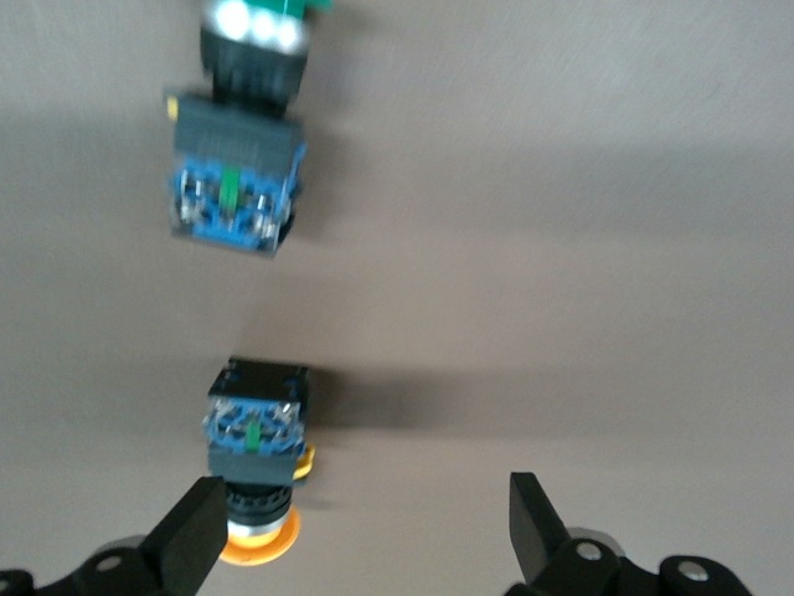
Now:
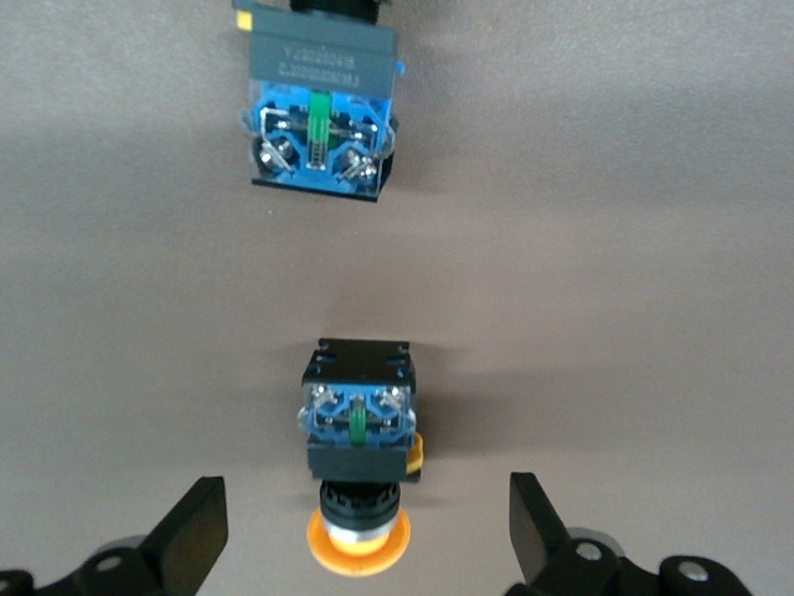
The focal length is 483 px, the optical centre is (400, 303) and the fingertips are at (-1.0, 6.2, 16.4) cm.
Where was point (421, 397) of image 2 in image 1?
[316, 412]
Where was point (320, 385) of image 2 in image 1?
[223, 399]
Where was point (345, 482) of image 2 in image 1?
[240, 483]
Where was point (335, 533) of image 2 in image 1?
[229, 527]
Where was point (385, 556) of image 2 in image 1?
[274, 549]
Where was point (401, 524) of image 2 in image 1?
[291, 521]
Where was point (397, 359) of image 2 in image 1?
[293, 380]
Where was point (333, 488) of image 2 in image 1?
[230, 488]
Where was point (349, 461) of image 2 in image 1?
[244, 465]
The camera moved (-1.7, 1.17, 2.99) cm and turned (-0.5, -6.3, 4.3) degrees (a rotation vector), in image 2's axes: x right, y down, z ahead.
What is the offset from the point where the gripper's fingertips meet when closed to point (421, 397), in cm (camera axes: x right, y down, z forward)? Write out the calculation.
Same point in image 1: (316, 412)
Lens distortion: small
Corrected for the turn = (316, 412) rotated by (0.5, 6.3, -4.3) degrees = (378, 410)
Parallax in x = 378 − 421 = -43 px
Pixels from centre = 378 − 400 = -22 px
Depth = (focal length × move right − pixels from centre × move ahead) / parallax = (483 × (-1.7) − (-22) × 2.99) / (-43) = (-821.1 − (-65.78)) / (-43) = -755.32 / (-43) = 17.6 cm
Right of the camera = (x − centre x) × depth / focal length = (421 − 400) × 17.6 / 483 = 0.8 cm
Down from the camera = (y − centre y) × depth / focal length = (397 − 303) × 17.6 / 483 = 3.4 cm
From the fingertips = (right, down, depth) − fingertips = (0.8, 3.4, 17.6) − (-1.0, 6.2, 16.4) = (1.8, -2.8, 1.2) cm
Between the fingers? no
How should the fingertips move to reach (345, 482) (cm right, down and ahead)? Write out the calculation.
Same point in image 1: (240, 483)
Lens distortion: small
Corrected for the turn = (240, 483) rotated by (0.5, 6.3, -4.3) degrees = (311, 482)
Parallax in x = 311 − 345 = -34 px
Pixels from centre = 311 − 400 = -89 px
Depth = (focal length × move right − pixels from centre × move ahead) / parallax = (483 × (-1.7) − (-89) × 2.99) / (-34) = (-821.1 − (-266.11)) / (-34) = -554.99 / (-34) = 16.3 cm
Right of the camera = (x − centre x) × depth / focal length = (345 − 400) × 16.3 / 483 = -1.9 cm
Down from the camera = (y − centre y) × depth / focal length = (482 − 303) × 16.3 / 483 = 6.0 cm
From the fingertips = (right, down, depth) − fingertips = (-1.9, 6.0, 16.3) − (-1.0, 6.2, 16.4) = (-0.9, -0.2, -0.1) cm
Between the fingers? yes
